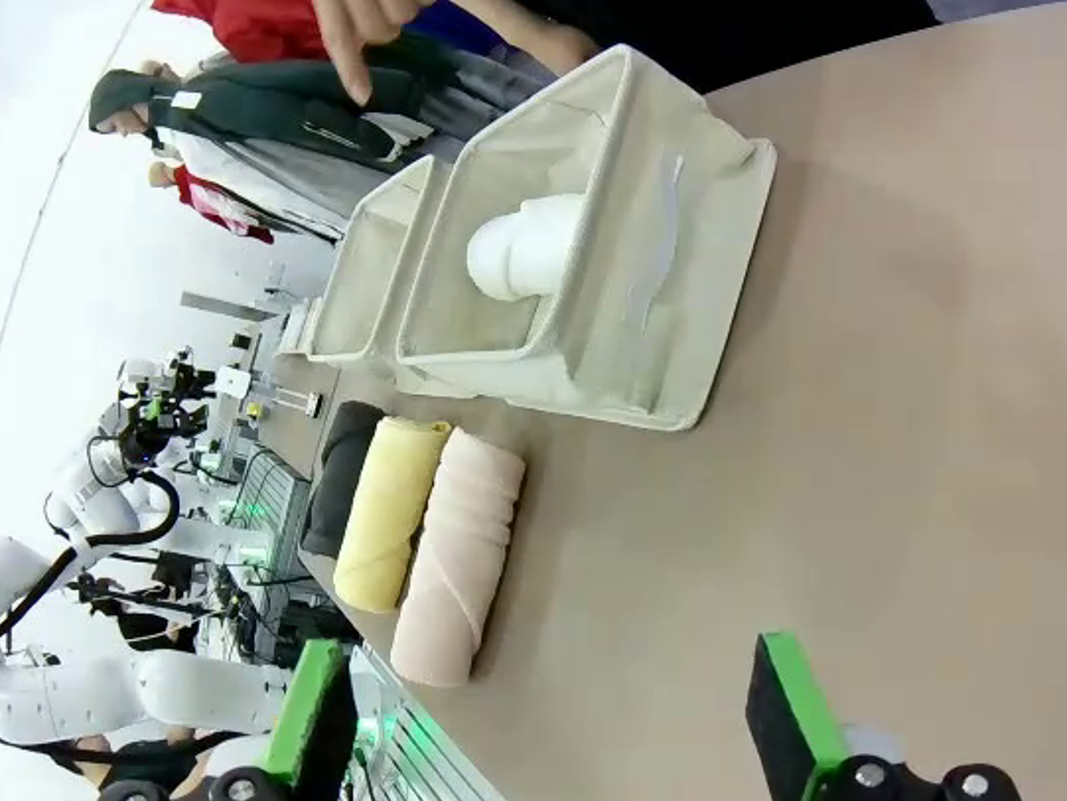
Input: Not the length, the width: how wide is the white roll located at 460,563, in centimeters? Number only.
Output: 7.2
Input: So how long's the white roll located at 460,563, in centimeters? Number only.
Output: 20.8
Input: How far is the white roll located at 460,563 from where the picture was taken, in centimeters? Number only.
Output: 58.0
